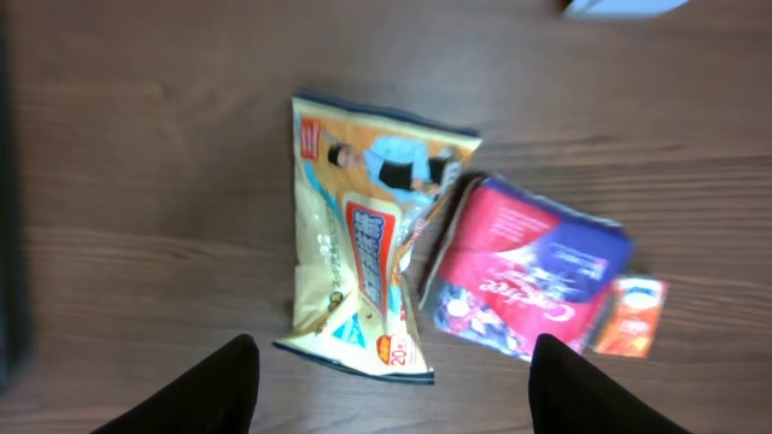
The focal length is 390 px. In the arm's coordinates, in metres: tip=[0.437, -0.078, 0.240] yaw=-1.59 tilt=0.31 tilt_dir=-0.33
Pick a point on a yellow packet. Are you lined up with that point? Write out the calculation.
Yellow packet: pixel (381, 160)
Where the gripper would land: (358, 219)
Gap right in the image ~ 0.017 m
Gap up in the image ~ 0.044 m
Image right, in the arm's axes = (cos(yaw), sin(yaw)) = (cos(-1.59), sin(-1.59)) = (-0.019, -1.000)
Image up, in the arm's axes = (-sin(yaw), cos(yaw)) = (1.000, -0.019)
Move = gap right * image right + gap up * image up = 0.017 * (-0.019, -1.000) + 0.044 * (1.000, -0.019) = (0.044, -0.018) m
Target = tip + move = (0.437, -0.078) + (0.044, -0.018) = (0.481, -0.096) m
Length of the move = sqrt(0.044**2 + (-0.018)**2) = 0.048 m
Lined up (within 0.02 m)? 0.048 >= 0.02, so no
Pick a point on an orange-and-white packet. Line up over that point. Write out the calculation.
Orange-and-white packet: pixel (625, 338)
Where the gripper would land: (358, 219)
Gap right in the image ~ 0.235 m
Gap up in the image ~ -0.109 m
Image right, in the arm's axes = (cos(yaw), sin(yaw)) = (cos(-1.59), sin(-1.59)) = (-0.019, -1.000)
Image up, in the arm's axes = (-sin(yaw), cos(yaw)) = (1.000, -0.019)
Move = gap right * image right + gap up * image up = 0.235 * (-0.019, -1.000) + (-0.109) * (1.000, -0.019) = (-0.113, -0.233) m
Target = tip + move = (0.437, -0.078) + (-0.113, -0.233) = (0.324, -0.311) m
Length of the move = sqrt((-0.113)**2 + (-0.233)**2) = 0.259 m
Lined up before the move (within 0.02 m)? 0.259 >= 0.02, so no
